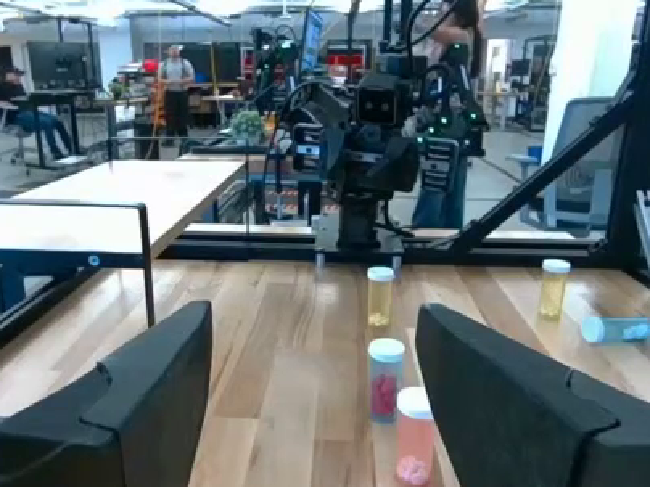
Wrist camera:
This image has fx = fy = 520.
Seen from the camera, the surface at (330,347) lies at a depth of 52.0 cm.
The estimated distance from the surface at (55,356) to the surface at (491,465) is 49.7 cm.
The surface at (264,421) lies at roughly 40.3 cm from the camera.
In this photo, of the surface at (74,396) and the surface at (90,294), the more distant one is the surface at (90,294).
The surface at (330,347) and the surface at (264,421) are 13.2 cm apart.
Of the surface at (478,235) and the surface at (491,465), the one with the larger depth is the surface at (478,235).
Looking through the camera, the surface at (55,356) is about 48.2 cm away.
